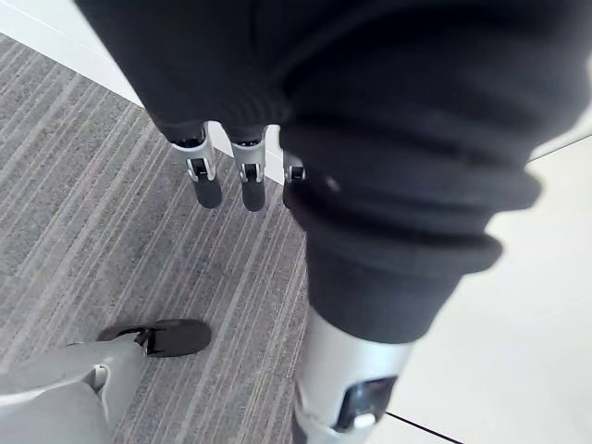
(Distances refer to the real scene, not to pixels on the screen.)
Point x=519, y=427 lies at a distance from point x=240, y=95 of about 388 mm.
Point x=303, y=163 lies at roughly 71 mm from the camera.
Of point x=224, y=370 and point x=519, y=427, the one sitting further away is point x=224, y=370.
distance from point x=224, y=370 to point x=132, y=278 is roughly 246 mm
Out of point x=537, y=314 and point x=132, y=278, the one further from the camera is point x=132, y=278.
